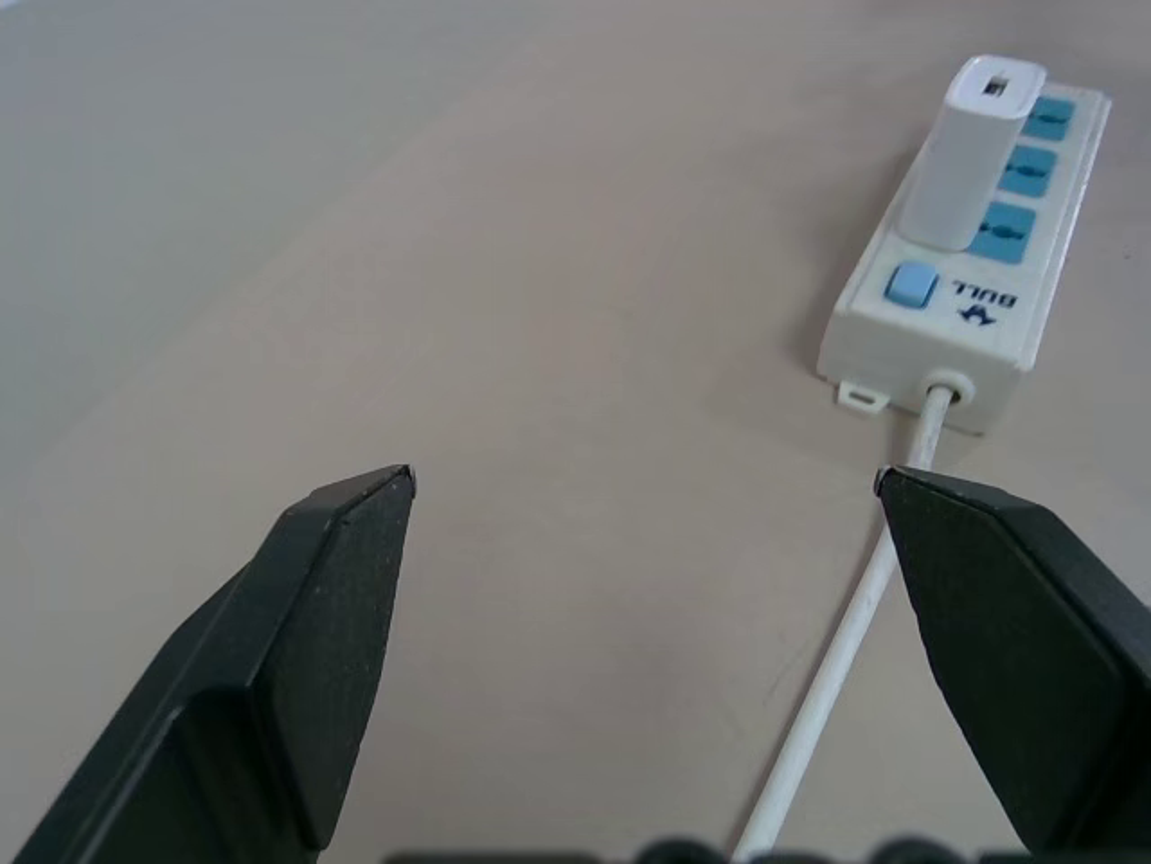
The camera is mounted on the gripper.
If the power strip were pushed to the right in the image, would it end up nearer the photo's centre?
No.
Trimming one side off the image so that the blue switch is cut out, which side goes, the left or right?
Right.
